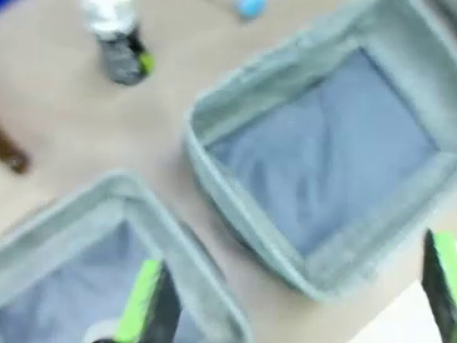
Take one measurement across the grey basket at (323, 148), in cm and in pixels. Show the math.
True size ≈ 21.6 cm
Edges: (279, 47), (411, 234)
Apparent size = sqrt((411 - 279)^2 + (234 - 47)^2) = 229 px
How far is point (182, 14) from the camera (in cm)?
54.3
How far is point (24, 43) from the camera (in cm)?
50.5
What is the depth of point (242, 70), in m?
0.400
